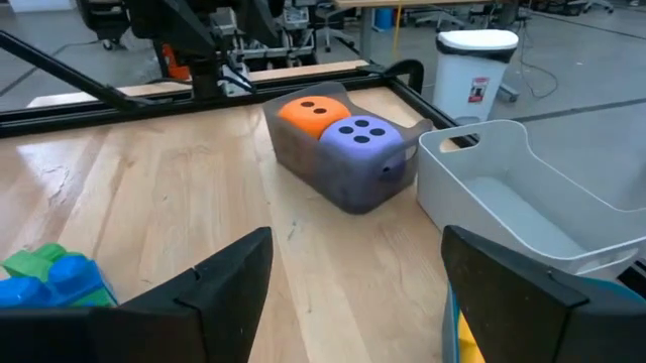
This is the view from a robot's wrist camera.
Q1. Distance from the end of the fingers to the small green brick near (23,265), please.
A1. 13.3 inches

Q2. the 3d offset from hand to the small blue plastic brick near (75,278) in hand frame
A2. Left 8.2 inches; down 4.1 inches; forward 4.6 inches

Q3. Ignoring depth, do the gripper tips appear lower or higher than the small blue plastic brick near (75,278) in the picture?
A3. Higher

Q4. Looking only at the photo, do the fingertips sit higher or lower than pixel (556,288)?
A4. Higher

